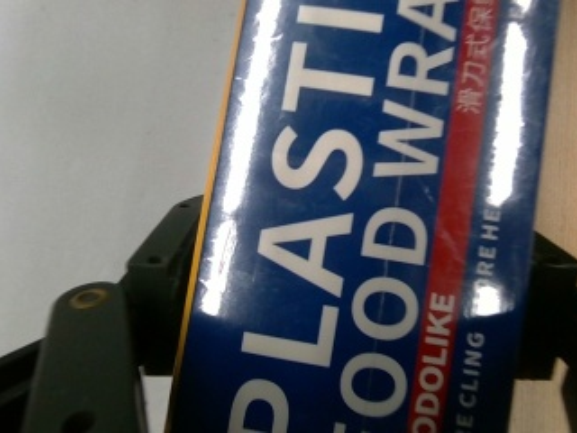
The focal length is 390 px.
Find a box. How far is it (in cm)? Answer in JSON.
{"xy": [359, 278], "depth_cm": 6.5}
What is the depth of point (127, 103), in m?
0.163
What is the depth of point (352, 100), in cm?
6.6
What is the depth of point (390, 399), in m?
0.063
